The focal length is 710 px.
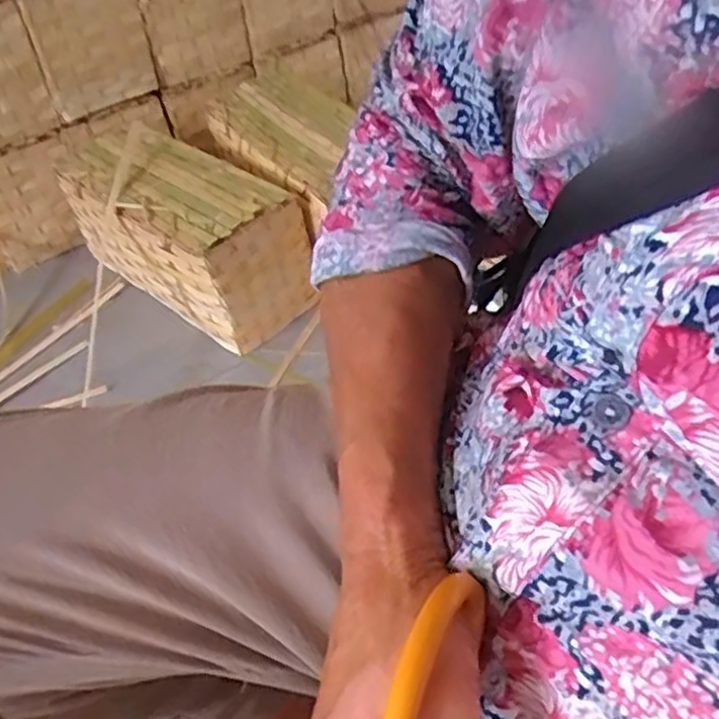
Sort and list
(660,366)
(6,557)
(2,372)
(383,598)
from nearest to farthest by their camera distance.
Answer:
(660,366), (383,598), (6,557), (2,372)

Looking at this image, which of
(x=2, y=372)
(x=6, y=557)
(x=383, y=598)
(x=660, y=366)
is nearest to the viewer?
(x=660, y=366)

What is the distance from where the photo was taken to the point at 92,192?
1.071 meters

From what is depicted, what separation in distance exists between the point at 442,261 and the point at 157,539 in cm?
18.0

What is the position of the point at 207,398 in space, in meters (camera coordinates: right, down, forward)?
(-0.076, 0.020, 0.353)

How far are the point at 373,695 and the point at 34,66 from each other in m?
1.150

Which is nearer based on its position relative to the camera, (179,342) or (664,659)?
(664,659)

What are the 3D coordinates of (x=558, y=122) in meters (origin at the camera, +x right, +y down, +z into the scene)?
(0.072, -0.085, 0.255)

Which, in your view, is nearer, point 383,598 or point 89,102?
point 383,598

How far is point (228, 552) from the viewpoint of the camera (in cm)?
31.4

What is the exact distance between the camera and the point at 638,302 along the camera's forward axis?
20.1 cm

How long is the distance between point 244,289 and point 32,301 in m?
0.449

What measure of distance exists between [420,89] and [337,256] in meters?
0.082

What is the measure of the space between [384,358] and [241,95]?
1009 millimetres

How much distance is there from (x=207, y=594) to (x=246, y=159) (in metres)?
0.976

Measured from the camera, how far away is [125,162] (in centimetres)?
109.8

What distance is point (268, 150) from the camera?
1099mm

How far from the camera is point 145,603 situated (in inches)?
12.36

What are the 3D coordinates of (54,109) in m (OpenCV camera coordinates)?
(-0.499, -0.408, 1.159)

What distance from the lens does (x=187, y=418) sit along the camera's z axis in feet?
1.123

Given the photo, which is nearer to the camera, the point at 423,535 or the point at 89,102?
the point at 423,535

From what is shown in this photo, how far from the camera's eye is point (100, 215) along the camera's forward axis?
42.27 inches

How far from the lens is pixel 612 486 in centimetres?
22.4
